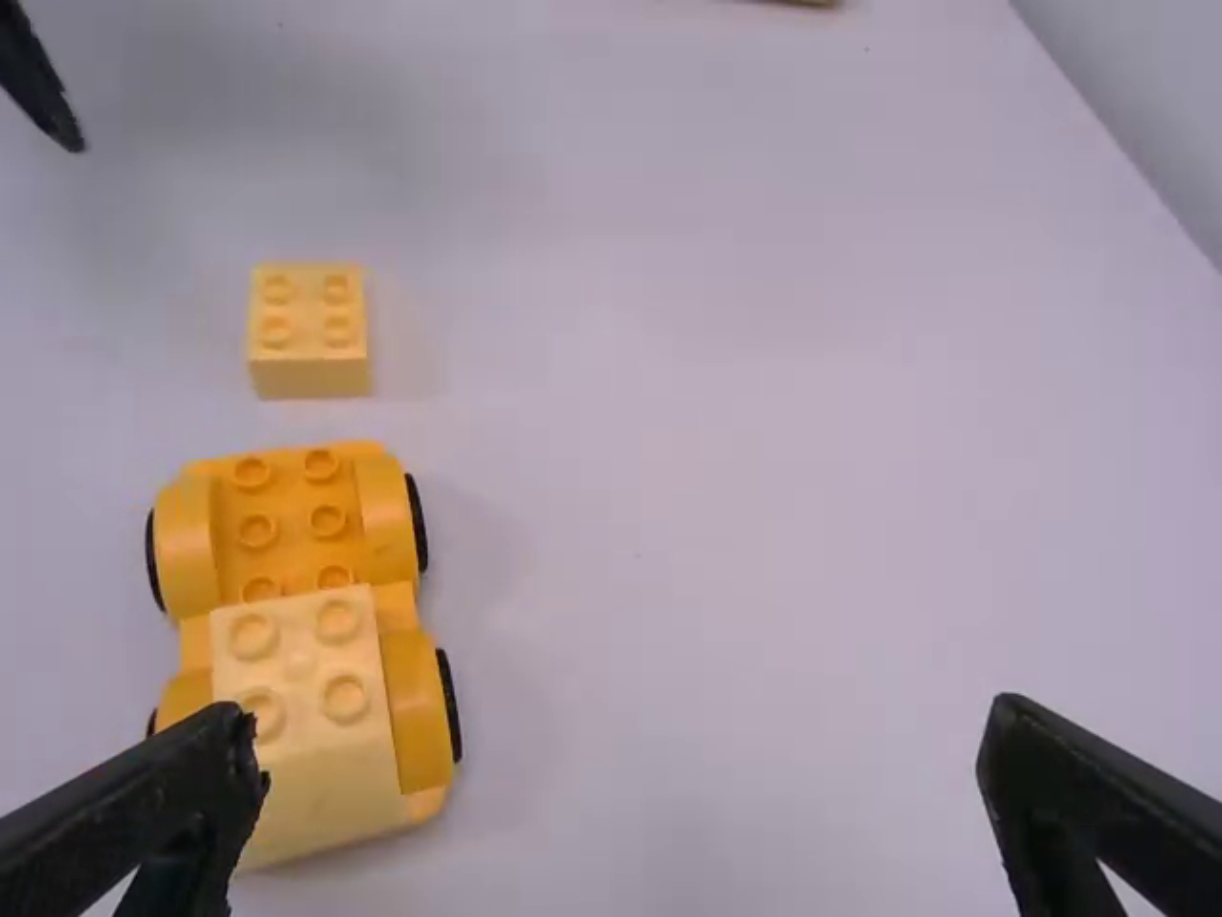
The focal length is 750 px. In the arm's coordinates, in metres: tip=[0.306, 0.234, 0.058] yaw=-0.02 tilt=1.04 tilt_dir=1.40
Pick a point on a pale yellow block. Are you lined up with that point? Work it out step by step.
Pale yellow block: pixel (298, 660)
Where the gripper would land if lowered straight down: (521, 837)
Error right in the image: about -0.052 m
Error up in the image: about 0.027 m
Image right, in the arm's axes = (cos(yaw), sin(yaw)) = (cos(-0.02), sin(-0.02)) = (1.000, -0.020)
Image up, in the arm's axes = (-sin(yaw), cos(yaw)) = (0.020, 1.000)
Move = error right * image right + error up * image up = -0.052 * (1.000, -0.020) + 0.027 * (0.020, 1.000) = (-0.051, 0.028) m
New position = tip + move = (0.306, 0.234) + (-0.051, 0.028) = (0.255, 0.262) m
Distance to move = sqrt((-0.051)^2 + 0.028^2) = 0.058 m
Lined up (within 0.02 m)? 0.058 >= 0.02, so no
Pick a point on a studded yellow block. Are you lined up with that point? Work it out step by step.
Studded yellow block: pixel (308, 335)
Where the gripper would land if lowered straight down: (521, 837)
Error right in the image: about -0.072 m
Error up in the image: about 0.126 m
Image right, in the arm's axes = (cos(yaw), sin(yaw)) = (cos(-0.02), sin(-0.02)) = (1.000, -0.020)
Image up, in the arm's axes = (-sin(yaw), cos(yaw)) = (0.020, 1.000)
Move = error right * image right + error up * image up = -0.072 * (1.000, -0.020) + 0.126 * (0.020, 1.000) = (-0.069, 0.127) m
New position = tip + move = (0.306, 0.234) + (-0.069, 0.127) = (0.237, 0.361) m
Distance to move = sqrt((-0.069)^2 + 0.127^2) = 0.145 m
Lined up (within 0.02 m)? 0.145 >= 0.02, so no
